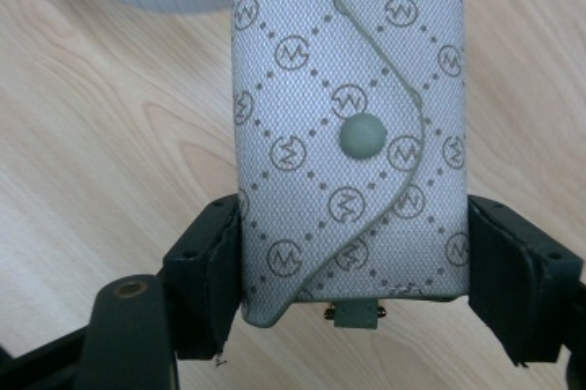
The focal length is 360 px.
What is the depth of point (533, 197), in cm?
21.2
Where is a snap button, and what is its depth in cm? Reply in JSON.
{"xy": [363, 135], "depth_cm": 8.0}
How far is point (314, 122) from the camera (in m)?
0.08
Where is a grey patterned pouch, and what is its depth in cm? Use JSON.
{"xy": [350, 153], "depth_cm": 8.1}
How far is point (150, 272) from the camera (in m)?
0.18
